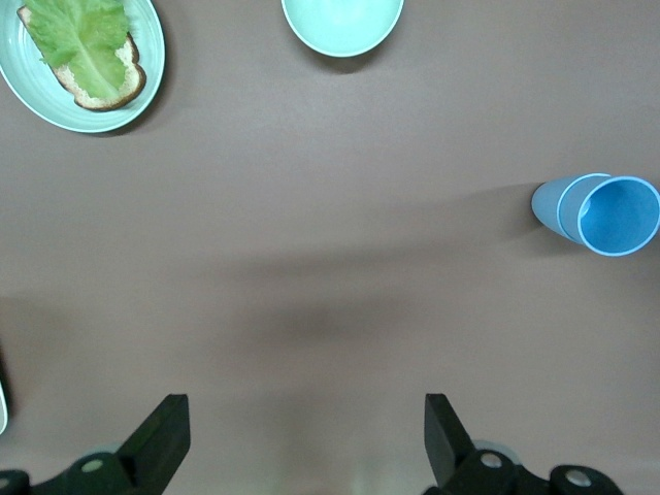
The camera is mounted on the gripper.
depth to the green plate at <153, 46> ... 19 inches
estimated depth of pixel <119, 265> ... 21 inches
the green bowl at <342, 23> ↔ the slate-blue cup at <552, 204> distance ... 13 inches
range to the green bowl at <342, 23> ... 18 inches
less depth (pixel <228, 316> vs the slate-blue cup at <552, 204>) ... the slate-blue cup at <552, 204>
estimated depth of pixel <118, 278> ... 21 inches
